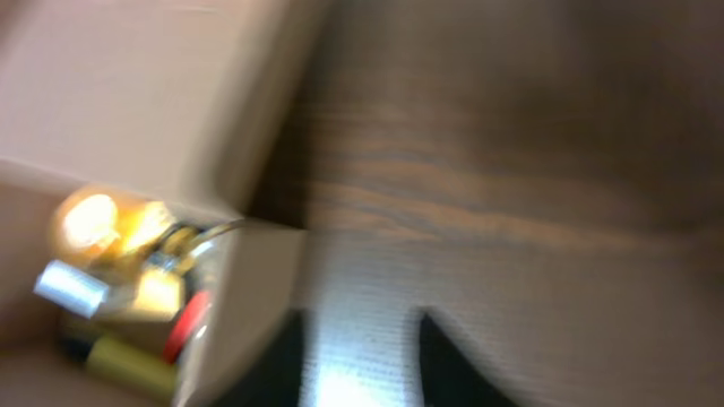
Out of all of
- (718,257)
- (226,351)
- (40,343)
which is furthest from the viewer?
(40,343)

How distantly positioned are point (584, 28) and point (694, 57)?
62 millimetres

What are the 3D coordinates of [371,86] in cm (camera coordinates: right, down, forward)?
(0.9, -7.9, 25.3)

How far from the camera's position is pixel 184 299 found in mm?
252

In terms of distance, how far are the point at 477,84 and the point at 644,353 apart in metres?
0.19

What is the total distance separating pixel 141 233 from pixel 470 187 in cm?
22.8

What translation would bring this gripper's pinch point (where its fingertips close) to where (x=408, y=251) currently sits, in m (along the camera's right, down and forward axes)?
(0.033, -0.003, 0.143)

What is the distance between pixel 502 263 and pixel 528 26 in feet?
0.50

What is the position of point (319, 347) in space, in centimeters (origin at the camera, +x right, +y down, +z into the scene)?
(-2.6, 9.7, 24.5)

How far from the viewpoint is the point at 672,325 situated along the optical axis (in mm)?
204

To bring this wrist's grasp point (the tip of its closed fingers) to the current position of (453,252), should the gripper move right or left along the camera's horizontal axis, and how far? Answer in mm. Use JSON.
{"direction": "right", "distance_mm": 60}

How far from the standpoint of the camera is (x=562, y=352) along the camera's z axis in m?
0.21

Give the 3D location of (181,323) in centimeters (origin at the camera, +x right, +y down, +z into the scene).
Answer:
(-12.5, 8.6, 25.8)

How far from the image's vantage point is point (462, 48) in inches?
9.52

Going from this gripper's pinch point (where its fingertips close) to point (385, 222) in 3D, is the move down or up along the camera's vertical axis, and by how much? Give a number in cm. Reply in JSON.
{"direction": "up", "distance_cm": 2.2}

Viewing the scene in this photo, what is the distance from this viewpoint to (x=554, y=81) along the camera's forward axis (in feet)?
0.75

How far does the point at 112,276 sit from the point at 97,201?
55 millimetres

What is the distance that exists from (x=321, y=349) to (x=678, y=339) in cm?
20.8

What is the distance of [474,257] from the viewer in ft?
0.75

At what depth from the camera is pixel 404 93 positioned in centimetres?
24.7

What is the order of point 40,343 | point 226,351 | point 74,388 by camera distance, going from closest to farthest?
point 226,351 → point 74,388 → point 40,343

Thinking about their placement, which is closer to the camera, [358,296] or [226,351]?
[226,351]

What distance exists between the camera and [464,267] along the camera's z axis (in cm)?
23.0

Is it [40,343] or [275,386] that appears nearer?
[275,386]

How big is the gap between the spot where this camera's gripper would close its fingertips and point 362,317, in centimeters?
15.1

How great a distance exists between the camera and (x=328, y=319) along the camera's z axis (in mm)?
245

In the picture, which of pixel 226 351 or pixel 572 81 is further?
pixel 572 81
